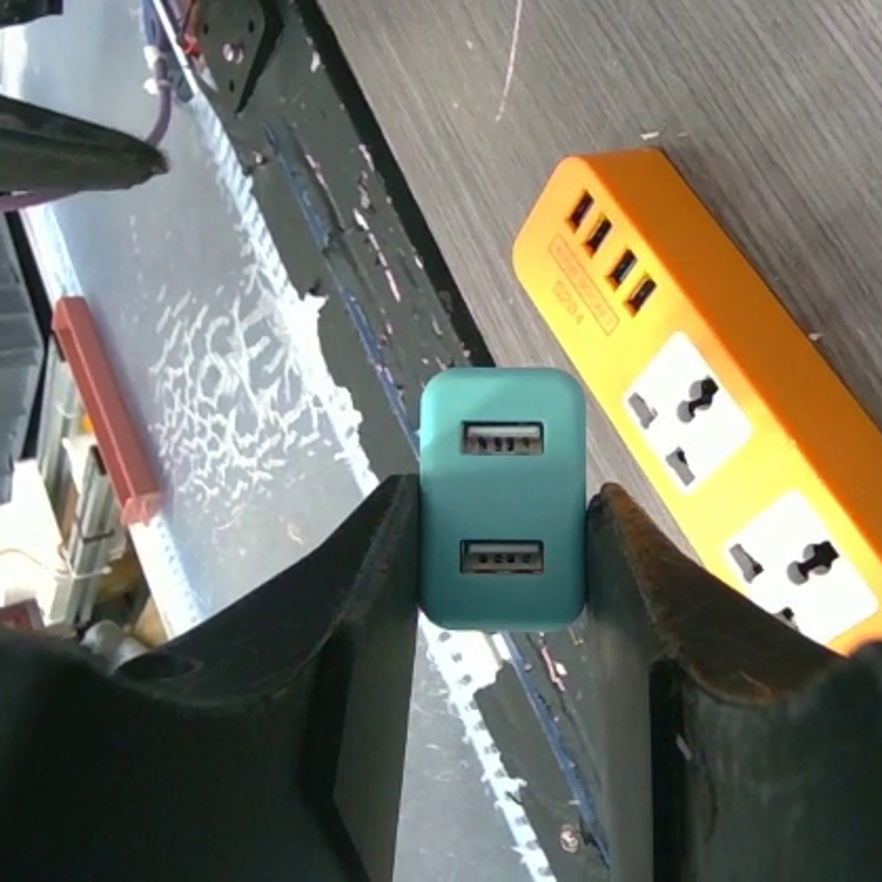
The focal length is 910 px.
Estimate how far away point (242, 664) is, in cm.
7.5
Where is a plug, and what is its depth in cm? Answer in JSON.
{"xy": [502, 414], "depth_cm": 13.8}
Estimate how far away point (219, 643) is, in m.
0.080
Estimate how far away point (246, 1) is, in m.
0.433
